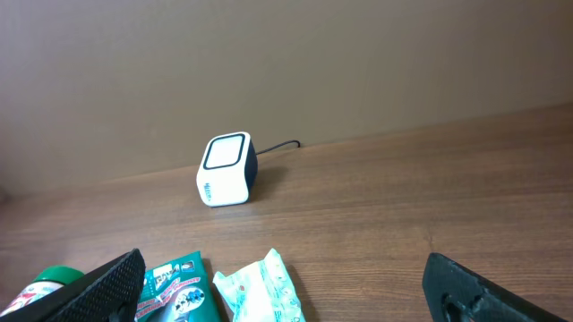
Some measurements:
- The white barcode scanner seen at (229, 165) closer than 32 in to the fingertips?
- Yep.
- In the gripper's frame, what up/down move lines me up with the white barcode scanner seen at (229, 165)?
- 5.6 in down.
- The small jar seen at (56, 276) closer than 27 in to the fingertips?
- Yep.
